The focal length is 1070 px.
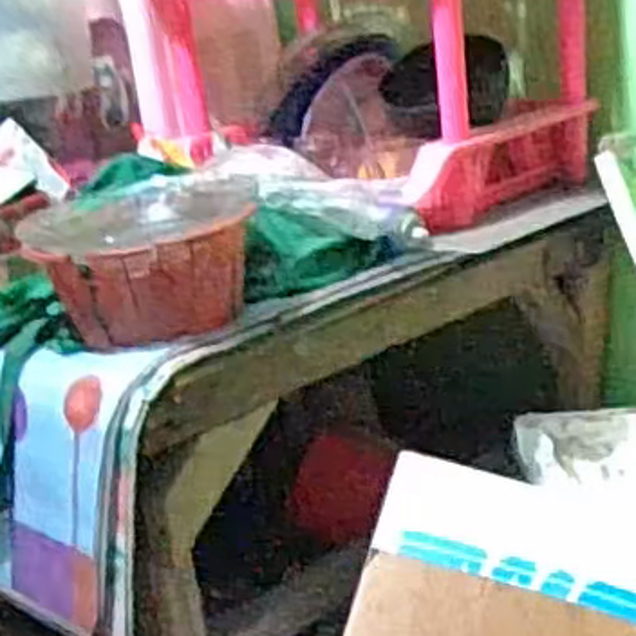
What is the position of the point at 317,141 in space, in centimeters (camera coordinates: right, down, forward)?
(0.0, -20.3, 127.6)

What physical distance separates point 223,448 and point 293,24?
2.559ft

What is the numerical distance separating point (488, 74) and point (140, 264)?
0.48m

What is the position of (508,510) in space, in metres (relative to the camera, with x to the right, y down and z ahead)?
(0.168, 0.169, 0.924)

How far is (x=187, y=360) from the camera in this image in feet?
2.87

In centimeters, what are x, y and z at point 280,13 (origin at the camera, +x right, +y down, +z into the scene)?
(-4.9, -40.7, 150.0)

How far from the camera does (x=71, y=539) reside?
2.887 feet

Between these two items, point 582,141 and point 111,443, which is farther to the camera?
point 582,141

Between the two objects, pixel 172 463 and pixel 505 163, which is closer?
pixel 172 463

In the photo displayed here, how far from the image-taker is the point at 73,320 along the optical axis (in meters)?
0.93

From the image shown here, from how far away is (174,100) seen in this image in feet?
4.50

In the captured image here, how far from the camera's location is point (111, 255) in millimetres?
850

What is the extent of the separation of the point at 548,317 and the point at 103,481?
612mm

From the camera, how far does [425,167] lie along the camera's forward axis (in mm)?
1098

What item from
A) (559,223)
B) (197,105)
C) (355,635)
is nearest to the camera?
(355,635)

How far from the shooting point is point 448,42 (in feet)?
3.59

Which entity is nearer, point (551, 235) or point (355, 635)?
point (355, 635)

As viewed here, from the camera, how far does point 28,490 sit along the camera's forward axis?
92.0cm

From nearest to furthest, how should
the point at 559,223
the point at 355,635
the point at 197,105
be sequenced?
the point at 355,635 < the point at 559,223 < the point at 197,105

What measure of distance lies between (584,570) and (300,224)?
0.40 metres

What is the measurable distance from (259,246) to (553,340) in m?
0.45

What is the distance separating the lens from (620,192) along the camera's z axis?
118.5 cm

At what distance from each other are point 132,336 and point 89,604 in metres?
0.22
